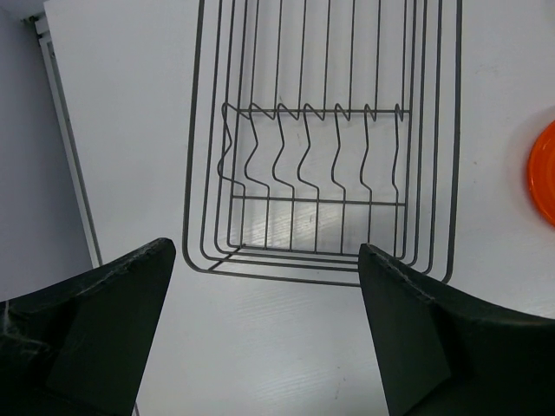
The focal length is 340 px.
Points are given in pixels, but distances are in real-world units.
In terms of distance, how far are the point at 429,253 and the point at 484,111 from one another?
182mm

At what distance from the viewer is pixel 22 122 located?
1.514 ft

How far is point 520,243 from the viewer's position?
1.274ft

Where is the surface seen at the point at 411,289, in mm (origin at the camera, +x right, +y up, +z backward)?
(36, -21, -91)

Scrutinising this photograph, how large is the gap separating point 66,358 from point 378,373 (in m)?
0.400

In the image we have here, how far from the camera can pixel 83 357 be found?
0.276 ft

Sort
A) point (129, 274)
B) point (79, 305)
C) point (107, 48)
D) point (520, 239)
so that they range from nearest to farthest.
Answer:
point (79, 305)
point (129, 274)
point (520, 239)
point (107, 48)

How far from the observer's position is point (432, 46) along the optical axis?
0.415m

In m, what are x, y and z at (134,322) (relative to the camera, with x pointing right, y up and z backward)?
(-0.048, -0.037, -0.113)

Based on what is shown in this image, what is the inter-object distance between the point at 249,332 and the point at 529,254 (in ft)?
1.125

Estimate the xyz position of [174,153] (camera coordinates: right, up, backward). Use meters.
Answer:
(-0.137, 0.077, -0.455)

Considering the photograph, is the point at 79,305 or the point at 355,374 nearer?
the point at 79,305

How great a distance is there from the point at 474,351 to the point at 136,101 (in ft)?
1.639

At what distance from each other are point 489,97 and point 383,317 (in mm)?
400

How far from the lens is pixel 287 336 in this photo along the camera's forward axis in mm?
421

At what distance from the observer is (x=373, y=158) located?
1.351ft

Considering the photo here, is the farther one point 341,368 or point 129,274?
point 341,368

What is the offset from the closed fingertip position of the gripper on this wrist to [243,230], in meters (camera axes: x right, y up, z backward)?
(-0.037, -0.008, -0.281)

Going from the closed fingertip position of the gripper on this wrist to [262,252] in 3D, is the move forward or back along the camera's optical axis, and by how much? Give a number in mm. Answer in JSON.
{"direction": "forward", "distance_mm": 280}

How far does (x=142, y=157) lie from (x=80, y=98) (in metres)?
0.133

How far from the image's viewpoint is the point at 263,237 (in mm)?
427

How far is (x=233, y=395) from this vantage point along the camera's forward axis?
16.81 inches

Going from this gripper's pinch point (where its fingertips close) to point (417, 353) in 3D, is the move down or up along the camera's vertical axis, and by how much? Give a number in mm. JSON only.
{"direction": "down", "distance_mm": 20}

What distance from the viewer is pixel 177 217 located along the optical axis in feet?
1.478

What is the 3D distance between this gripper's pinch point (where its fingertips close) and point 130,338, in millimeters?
63

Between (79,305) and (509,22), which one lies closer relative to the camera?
(79,305)

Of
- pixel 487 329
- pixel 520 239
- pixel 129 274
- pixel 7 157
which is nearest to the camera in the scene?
pixel 487 329
